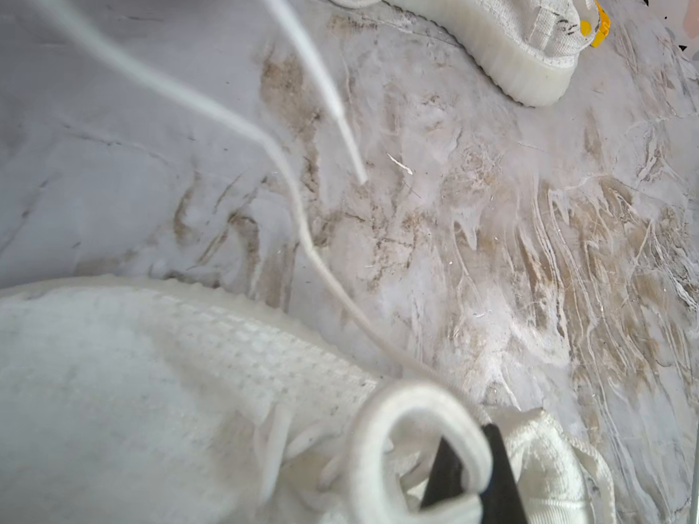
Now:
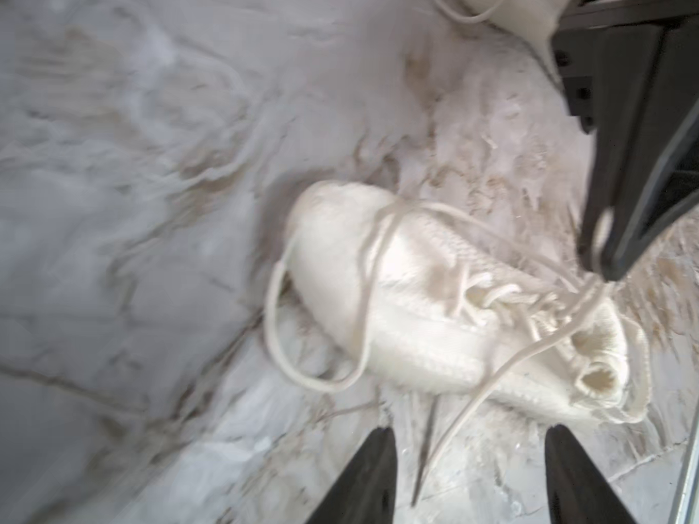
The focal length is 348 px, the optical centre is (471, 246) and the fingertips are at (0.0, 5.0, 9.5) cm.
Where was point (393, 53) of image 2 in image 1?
[244, 58]
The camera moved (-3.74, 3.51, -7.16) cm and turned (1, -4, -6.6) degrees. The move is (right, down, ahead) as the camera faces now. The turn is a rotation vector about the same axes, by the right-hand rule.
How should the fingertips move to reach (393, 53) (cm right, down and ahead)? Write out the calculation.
In image 1: (244, 58)
Lens distortion: small
With the camera's turn undone = (244, 58) rotated by (-1, 4, 6.6) degrees = (300, 51)
Parallax in x = 300 - 393 = -93 px
Pixels from centre = 300 - 471 = -171 px
Depth = (focal length × move right - pixels from centre × move ahead) / parallax = (348 × (-3.74) - (-171) × (-7.16)) / (-93) = (-1301.52 - 1224.36) / (-93) = -2525.88 / (-93) = 27.2 cm
Right of the camera ≈ -6.0 cm
Down from the camera ≈ -14.3 cm
From the fingertips = (right, down, depth) - fingertips = (-6.0, -14.3, 27.2) - (0.0, 5.0, 9.5) = (-6.0, -19.3, 17.7) cm
If I closed now, would that point be between the fingertips? no
